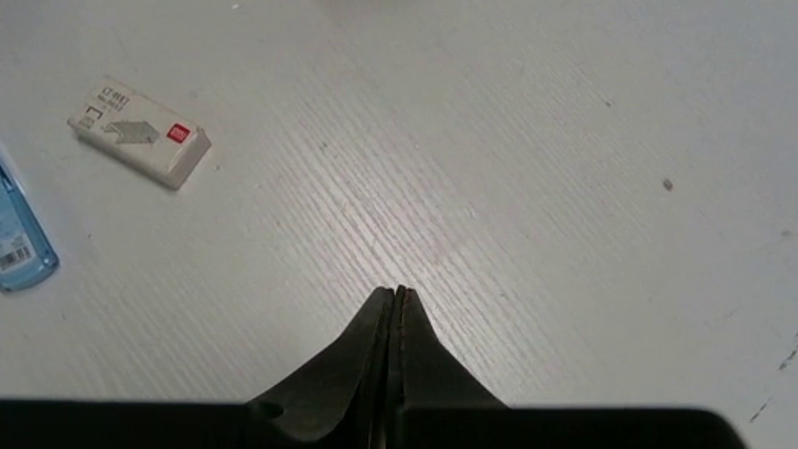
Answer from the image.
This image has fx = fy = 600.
Question: will need to grip the eraser at (121,122), how wide is it
A. 16 mm
B. 32 mm
C. 8 mm
Answer: B.

Question: At what distance from the camera does the eraser at (121,122) appear?
A. 276 mm
B. 64 mm
C. 573 mm
D. 133 mm
Answer: A.

Question: If you measured the eraser at (121,122) with a tape, what would you get along its longest side?
A. 26 mm
B. 57 mm
Answer: B.

